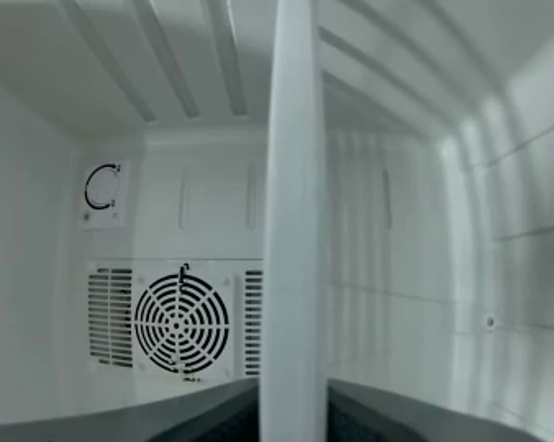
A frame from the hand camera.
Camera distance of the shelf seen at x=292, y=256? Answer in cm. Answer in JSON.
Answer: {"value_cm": 7.3}
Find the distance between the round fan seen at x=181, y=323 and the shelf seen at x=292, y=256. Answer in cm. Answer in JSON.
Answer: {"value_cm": 15.2}
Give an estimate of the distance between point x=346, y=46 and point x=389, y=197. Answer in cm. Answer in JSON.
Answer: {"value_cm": 12.7}
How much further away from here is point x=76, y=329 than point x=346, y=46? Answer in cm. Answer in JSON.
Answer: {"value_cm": 4.9}
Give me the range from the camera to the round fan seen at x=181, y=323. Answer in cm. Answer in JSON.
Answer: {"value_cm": 18.1}
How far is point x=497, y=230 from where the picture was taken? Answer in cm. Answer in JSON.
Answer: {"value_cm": 15.5}
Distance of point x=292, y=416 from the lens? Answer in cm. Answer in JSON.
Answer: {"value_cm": 5.8}
